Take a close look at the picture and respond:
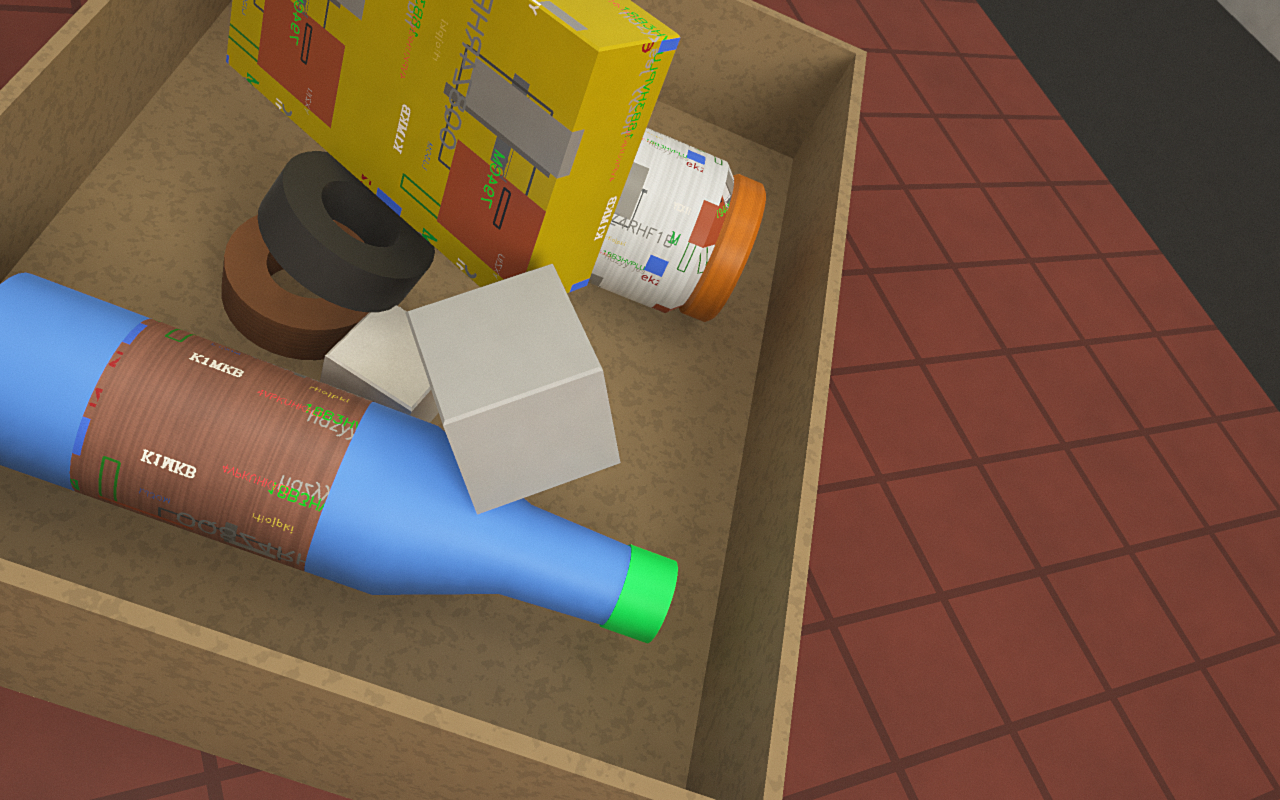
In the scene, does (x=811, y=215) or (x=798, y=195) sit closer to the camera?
(x=811, y=215)

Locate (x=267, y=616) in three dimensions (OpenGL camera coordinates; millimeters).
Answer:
(-123, -72, -376)

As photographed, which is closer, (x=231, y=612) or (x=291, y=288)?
(x=231, y=612)

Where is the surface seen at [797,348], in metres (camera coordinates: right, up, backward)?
(0.064, 0.021, -0.465)

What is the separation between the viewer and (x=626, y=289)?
1.596ft

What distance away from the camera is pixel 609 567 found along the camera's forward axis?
0.379 metres

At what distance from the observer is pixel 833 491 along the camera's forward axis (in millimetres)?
496

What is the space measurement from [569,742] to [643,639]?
0.141ft

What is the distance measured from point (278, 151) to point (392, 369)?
0.494ft

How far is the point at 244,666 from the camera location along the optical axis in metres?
0.294

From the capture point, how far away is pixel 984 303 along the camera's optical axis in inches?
23.99

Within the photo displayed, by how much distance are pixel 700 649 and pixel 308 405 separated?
17.0 cm

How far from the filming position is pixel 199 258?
0.449 m

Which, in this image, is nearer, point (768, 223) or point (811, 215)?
point (811, 215)

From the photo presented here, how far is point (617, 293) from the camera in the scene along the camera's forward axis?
19.57 inches

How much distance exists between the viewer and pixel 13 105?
373 millimetres

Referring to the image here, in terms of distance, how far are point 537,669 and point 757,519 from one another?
9.9 cm

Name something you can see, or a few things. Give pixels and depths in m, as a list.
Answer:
- bottle [285, 466]: 0.347 m
- cube [516, 387]: 0.333 m
